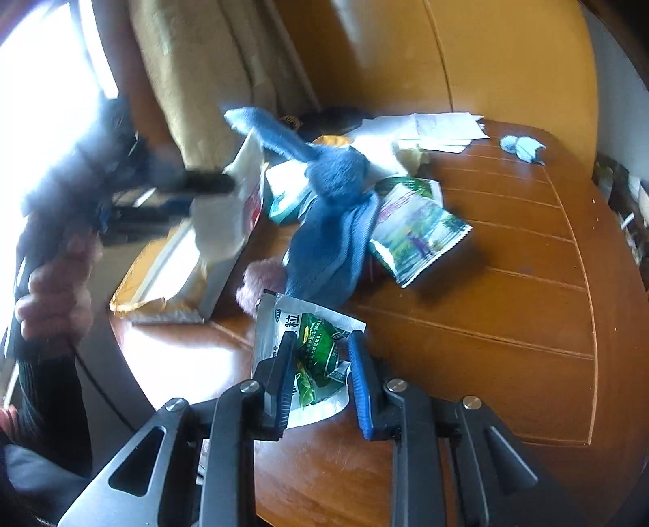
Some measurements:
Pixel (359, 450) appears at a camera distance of 11.8 centimeters.
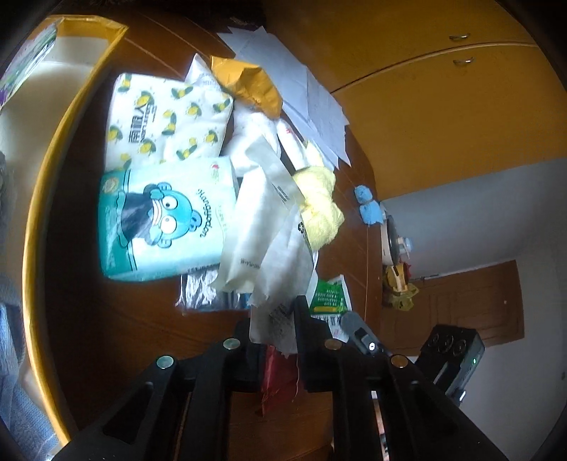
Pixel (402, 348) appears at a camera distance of 205.6 centimeters.
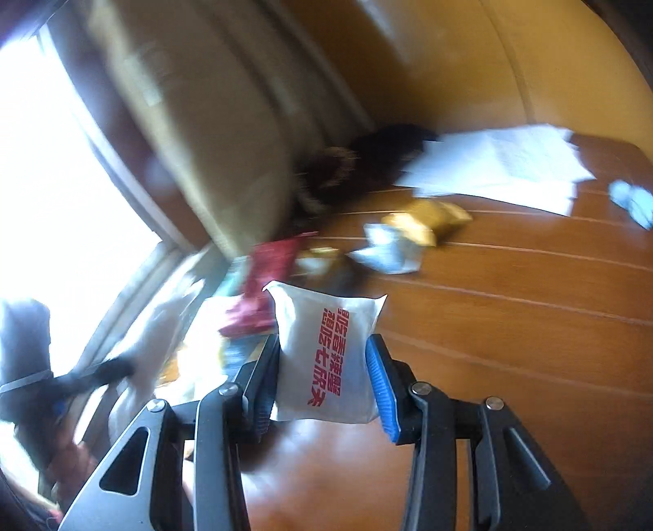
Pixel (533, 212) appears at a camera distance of 21.5 centimeters.
